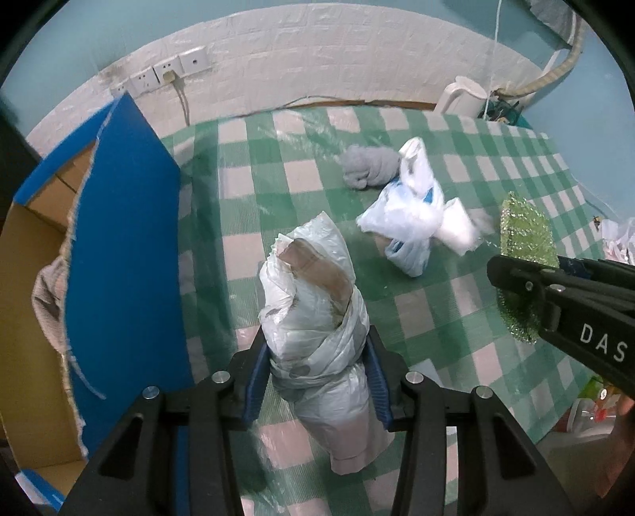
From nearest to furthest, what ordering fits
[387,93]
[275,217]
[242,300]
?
[242,300] → [275,217] → [387,93]

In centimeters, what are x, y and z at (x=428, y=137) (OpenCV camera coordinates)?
(12.8, -14.8, 22.8)

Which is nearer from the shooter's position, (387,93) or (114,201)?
(114,201)

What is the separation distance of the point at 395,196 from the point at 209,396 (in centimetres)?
17.5

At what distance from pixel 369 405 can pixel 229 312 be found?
10.9 centimetres

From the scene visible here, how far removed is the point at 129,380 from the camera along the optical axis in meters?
0.082

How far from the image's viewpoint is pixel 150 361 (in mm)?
107

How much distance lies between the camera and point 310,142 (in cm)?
21.5

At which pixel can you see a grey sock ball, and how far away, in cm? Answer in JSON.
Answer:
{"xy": [367, 169], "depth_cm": 18.6}

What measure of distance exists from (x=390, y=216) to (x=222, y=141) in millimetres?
175

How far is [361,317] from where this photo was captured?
0.345 feet

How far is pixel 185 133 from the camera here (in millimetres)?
217

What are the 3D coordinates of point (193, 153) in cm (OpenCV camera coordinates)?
(-12.5, -11.7, 20.7)

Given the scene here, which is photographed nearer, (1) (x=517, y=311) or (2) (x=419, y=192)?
(1) (x=517, y=311)

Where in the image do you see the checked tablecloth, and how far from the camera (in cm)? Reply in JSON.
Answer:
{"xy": [254, 206], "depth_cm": 18.8}

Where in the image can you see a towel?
[48,294]

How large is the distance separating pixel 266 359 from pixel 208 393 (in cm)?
3.1

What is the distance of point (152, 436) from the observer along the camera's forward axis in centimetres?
4.4

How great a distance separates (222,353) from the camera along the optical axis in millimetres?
152

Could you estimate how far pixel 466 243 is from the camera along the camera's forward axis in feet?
0.595
